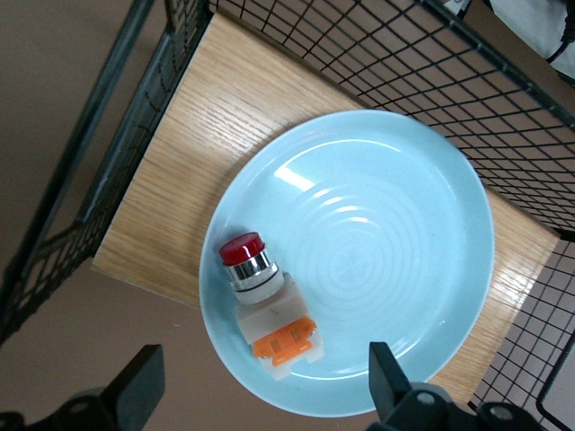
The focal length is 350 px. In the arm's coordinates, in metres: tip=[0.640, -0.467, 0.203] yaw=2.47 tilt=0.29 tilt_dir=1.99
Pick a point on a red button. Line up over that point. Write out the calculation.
Red button: pixel (266, 301)
Spot straight below the gripper: (262, 332)
Gap right in the image: about 0.003 m
Gap up in the image: about 0.015 m
Image right, in the arm's axes = (cos(yaw), sin(yaw)) = (cos(2.47), sin(2.47)) = (-0.783, 0.622)
Image up, in the arm's axes = (-sin(yaw), cos(yaw)) = (-0.622, -0.783)
Move = gap right * image right + gap up * image up = 0.003 * (-0.783, 0.622) + 0.015 * (-0.622, -0.783) = (-0.012, -0.010) m
New position = tip + move = (0.640, -0.467) + (-0.012, -0.010) = (0.628, -0.477) m
Length of the move = sqrt((-0.012)^2 + (-0.010)^2) = 0.016 m
Lined up before moving (within 0.02 m)? 0.016 < 0.02, so yes
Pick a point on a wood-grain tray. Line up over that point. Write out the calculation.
Wood-grain tray: pixel (180, 171)
Spot straight below the gripper: (262, 332)
Gap right in the image: about -0.036 m
Gap up in the image: about 0.082 m
Image right, in the arm's axes = (cos(yaw), sin(yaw)) = (cos(2.47), sin(2.47)) = (-0.783, 0.622)
Image up, in the arm's axes = (-sin(yaw), cos(yaw)) = (-0.622, -0.783)
Move = gap right * image right + gap up * image up = -0.036 * (-0.783, 0.622) + 0.082 * (-0.622, -0.783) = (-0.023, -0.087) m
New position = tip + move = (0.640, -0.467) + (-0.023, -0.087) = (0.617, -0.554) m
Length of the move = sqrt((-0.023)^2 + (-0.087)^2) = 0.090 m
Lined up before moving (within 0.02 m)? 0.090 >= 0.02, so no
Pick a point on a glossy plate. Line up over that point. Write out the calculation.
Glossy plate: pixel (377, 260)
Spot straight below the gripper: (262, 332)
Gap right in the image: about 0.081 m
Gap up in the image: about 0.021 m
Image right, in the arm's axes = (cos(yaw), sin(yaw)) = (cos(2.47), sin(2.47)) = (-0.783, 0.622)
Image up, in the arm's axes = (-sin(yaw), cos(yaw)) = (-0.622, -0.783)
Move = gap right * image right + gap up * image up = 0.081 * (-0.783, 0.622) + 0.021 * (-0.622, -0.783) = (-0.076, 0.034) m
New position = tip + move = (0.640, -0.467) + (-0.076, 0.034) = (0.564, -0.433) m
Length of the move = sqrt((-0.076)^2 + 0.034^2) = 0.083 m
Lined up before moving (within 0.02 m)? 0.083 >= 0.02, so no
